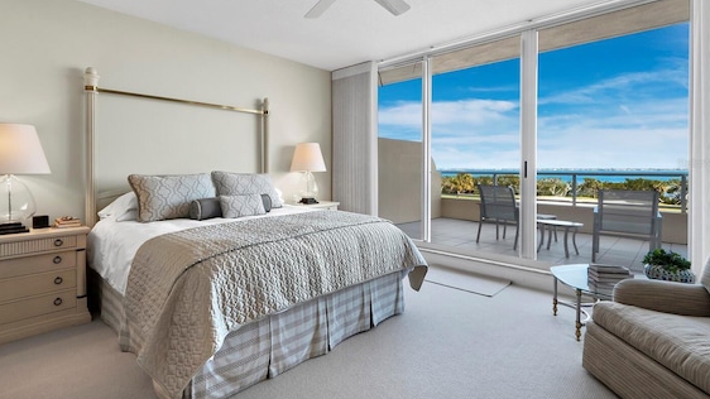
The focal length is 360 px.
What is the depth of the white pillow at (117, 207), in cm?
307.0
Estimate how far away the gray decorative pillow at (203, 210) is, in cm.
313.9
